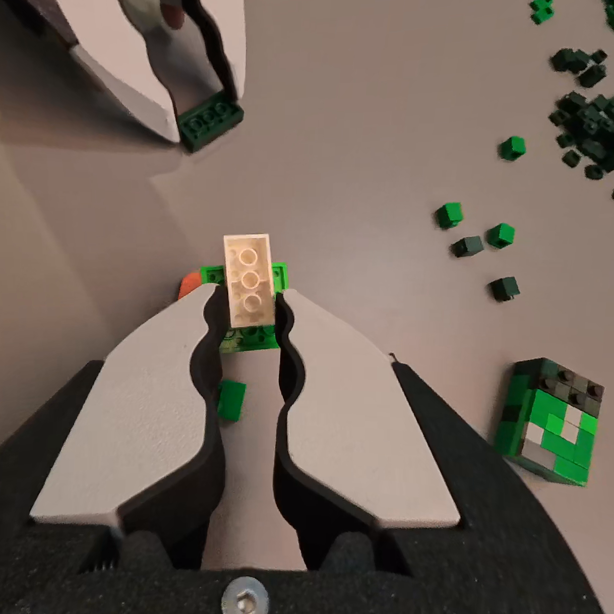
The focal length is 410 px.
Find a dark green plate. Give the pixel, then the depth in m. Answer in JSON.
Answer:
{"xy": [210, 124], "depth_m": 0.197}

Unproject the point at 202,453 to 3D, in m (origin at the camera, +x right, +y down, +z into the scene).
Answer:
(-0.019, 0.026, 0.069)

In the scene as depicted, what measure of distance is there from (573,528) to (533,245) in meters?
0.142

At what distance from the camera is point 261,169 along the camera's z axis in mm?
207

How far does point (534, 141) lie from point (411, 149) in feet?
0.274

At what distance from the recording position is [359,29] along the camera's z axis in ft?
0.831

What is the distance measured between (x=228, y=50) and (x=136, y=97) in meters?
0.046

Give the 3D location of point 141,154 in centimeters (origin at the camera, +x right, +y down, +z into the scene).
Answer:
(-8.2, -7.3, 18.8)

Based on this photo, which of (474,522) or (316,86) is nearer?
(474,522)

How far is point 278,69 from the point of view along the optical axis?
22.7 cm

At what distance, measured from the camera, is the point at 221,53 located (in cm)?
18.1

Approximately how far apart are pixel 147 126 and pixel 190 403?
0.153 meters

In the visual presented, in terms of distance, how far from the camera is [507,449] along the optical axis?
0.195 metres

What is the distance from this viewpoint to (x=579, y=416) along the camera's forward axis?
0.202 metres

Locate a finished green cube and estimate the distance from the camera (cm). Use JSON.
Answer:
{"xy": [546, 420], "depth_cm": 19.7}

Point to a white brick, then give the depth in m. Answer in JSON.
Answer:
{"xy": [248, 279], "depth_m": 0.140}

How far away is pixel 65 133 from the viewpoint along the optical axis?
17.9 cm

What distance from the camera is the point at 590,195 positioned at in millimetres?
271

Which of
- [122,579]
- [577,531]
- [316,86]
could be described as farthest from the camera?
[316,86]
